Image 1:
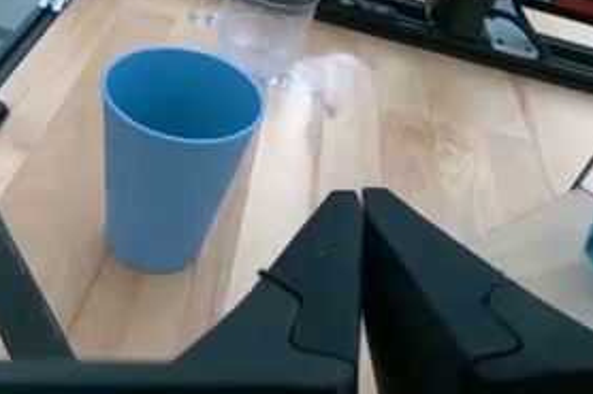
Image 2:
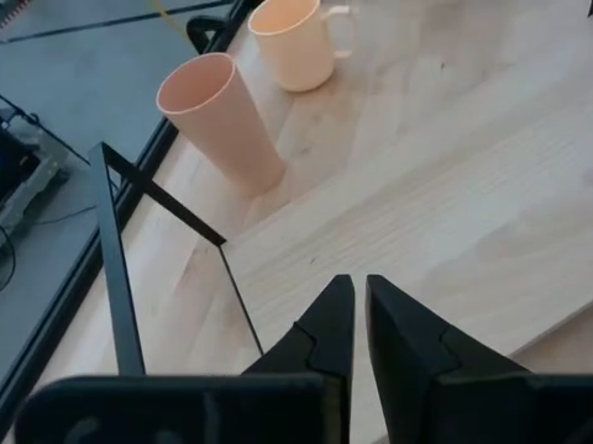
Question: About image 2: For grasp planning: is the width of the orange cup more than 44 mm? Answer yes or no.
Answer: yes

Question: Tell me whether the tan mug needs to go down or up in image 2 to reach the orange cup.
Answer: down

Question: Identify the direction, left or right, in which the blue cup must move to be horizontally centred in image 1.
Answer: right

